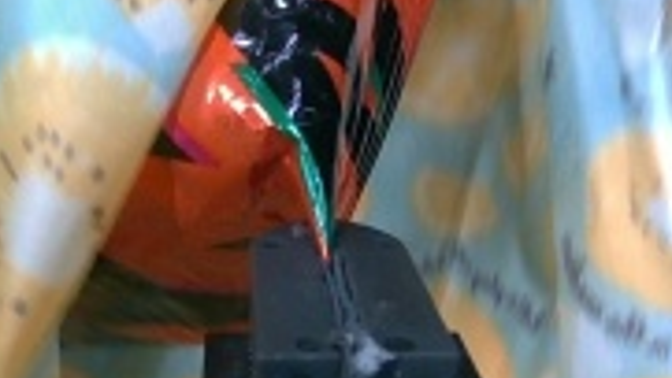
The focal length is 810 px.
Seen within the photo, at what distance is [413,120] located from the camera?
24.8 centimetres

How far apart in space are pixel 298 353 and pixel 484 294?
5.76 inches

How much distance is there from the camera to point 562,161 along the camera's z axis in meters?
0.222

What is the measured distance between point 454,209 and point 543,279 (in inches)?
1.22

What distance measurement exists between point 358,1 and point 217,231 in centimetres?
4.4

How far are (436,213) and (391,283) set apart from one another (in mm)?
137

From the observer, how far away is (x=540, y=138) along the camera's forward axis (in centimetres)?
23.7

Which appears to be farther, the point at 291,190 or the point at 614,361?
the point at 614,361

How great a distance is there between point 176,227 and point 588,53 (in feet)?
0.448

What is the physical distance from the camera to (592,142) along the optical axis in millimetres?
216

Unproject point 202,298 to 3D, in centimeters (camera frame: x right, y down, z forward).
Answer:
(-2.7, 2.2, 16.1)

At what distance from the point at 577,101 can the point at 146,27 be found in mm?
129

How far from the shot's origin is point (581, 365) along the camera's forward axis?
0.198 metres

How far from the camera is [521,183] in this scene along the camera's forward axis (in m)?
0.237

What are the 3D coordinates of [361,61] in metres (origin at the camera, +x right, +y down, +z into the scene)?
(0.004, -0.020, 0.129)

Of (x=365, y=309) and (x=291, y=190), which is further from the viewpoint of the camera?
(x=291, y=190)

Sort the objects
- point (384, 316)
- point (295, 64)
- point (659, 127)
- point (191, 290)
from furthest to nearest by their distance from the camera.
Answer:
point (659, 127) > point (191, 290) > point (295, 64) > point (384, 316)

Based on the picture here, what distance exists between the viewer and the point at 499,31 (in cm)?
26.0

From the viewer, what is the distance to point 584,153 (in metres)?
0.216

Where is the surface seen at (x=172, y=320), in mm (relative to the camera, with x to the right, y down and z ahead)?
(-35, 28, 169)

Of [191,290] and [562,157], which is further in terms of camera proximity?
[562,157]

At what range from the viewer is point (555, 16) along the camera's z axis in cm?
23.3

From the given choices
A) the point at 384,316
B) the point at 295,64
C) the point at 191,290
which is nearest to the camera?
the point at 384,316
